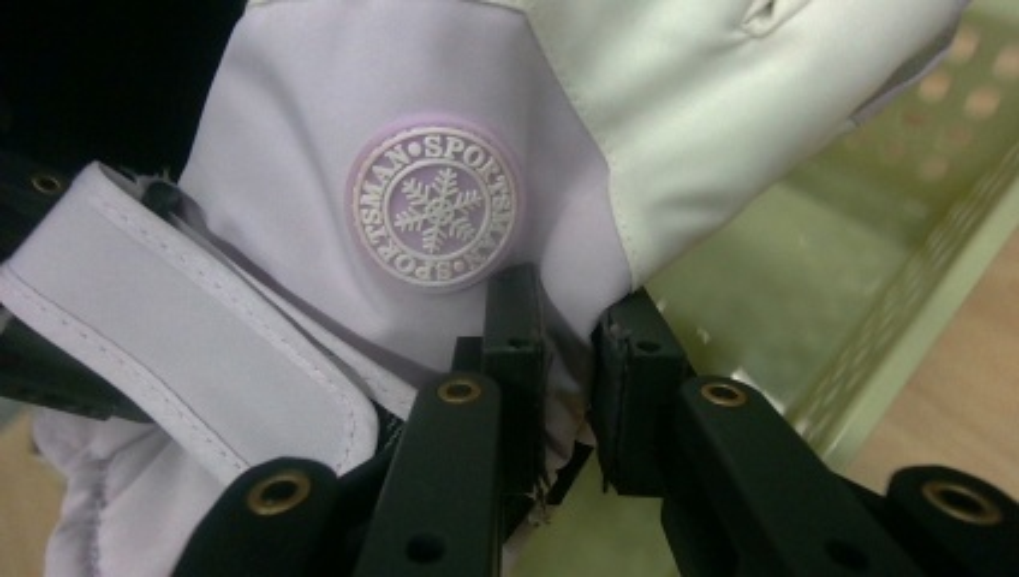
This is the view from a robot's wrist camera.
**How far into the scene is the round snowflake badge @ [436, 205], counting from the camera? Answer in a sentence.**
The distance between the camera and the round snowflake badge @ [436, 205] comes out to 8.4 cm.

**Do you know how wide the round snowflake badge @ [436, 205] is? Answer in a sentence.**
To fit around the round snowflake badge @ [436, 205], the fingers should spread 2.6 cm.

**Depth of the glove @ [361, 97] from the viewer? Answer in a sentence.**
The estimated depth of the glove @ [361, 97] from the camera is 8.1 cm.

